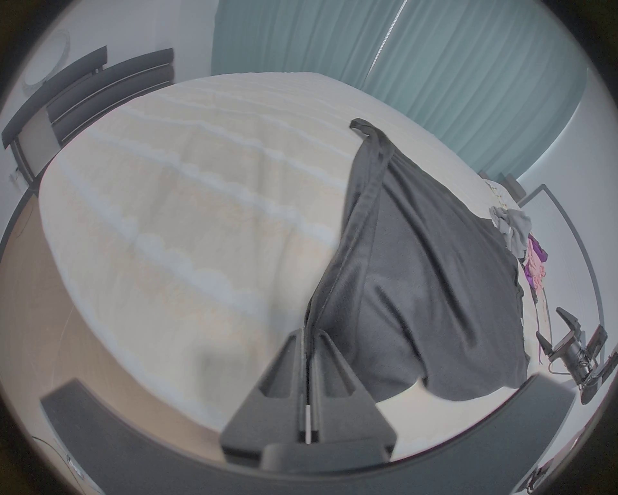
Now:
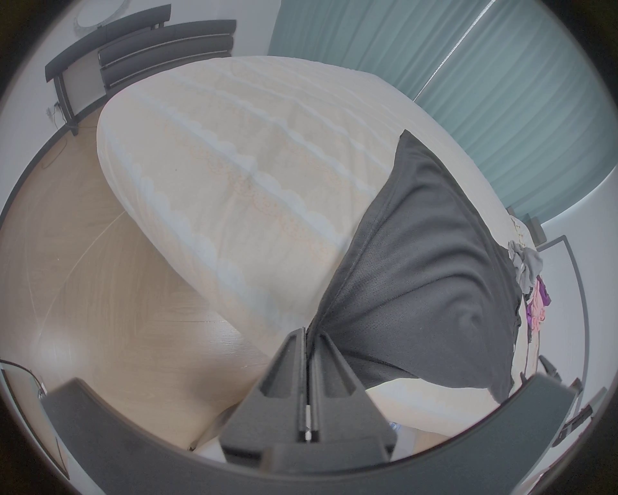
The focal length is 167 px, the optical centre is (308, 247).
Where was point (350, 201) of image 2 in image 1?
[252, 238]
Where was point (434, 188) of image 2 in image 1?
[385, 179]
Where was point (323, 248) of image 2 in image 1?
[212, 320]
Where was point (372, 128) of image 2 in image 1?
[299, 128]
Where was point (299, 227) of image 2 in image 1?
[181, 298]
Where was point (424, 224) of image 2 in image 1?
[372, 234]
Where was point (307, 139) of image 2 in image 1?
[203, 169]
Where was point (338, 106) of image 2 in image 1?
[256, 114]
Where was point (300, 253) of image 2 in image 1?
[184, 333]
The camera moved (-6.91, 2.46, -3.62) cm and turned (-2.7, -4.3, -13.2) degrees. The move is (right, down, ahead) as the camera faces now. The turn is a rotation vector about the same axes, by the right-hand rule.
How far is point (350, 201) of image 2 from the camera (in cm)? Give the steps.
Same point in image 1: (252, 238)
Lens distortion: small
Without the rotation = (252, 238) rotated by (2.7, 4.3, 13.2) degrees = (270, 219)
Disparity in x = 270 - 350 = -80 px
Pixels from centre = 270 - 308 = -38 px
Depth = (focal length * move right - pixels from centre * move ahead) / disparity = (167 * (-6.91) - (-38) * (-3.62)) / (-80) = (-1153.97 - 137.56) / (-80) = -1291.53 / (-80) = 16.1 cm
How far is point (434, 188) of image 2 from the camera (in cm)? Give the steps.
Same point in image 1: (385, 179)
Lens distortion: too large to triangulate
Estimated depth: about 21.9 cm
